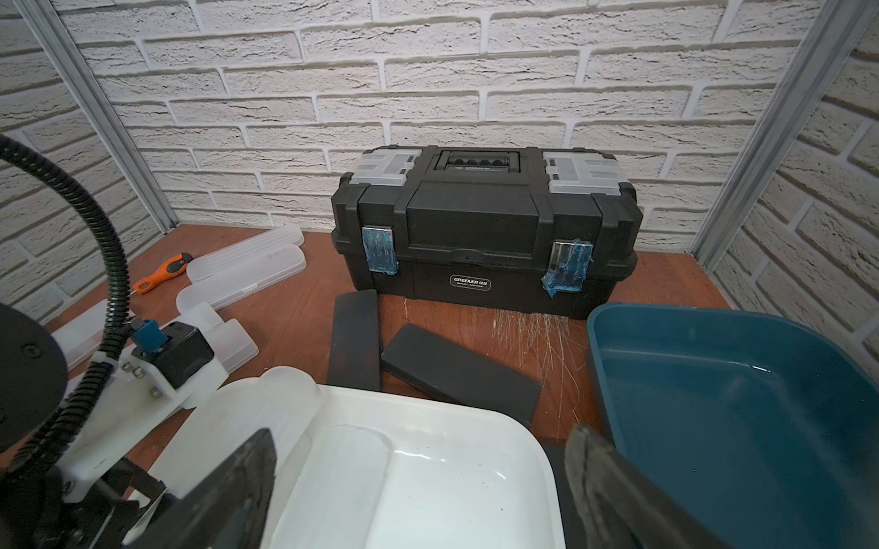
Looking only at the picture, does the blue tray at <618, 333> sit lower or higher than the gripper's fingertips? higher
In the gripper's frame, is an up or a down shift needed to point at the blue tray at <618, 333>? down
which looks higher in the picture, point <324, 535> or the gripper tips the gripper tips
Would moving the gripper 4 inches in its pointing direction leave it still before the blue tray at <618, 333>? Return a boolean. true
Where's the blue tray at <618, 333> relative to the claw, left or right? right
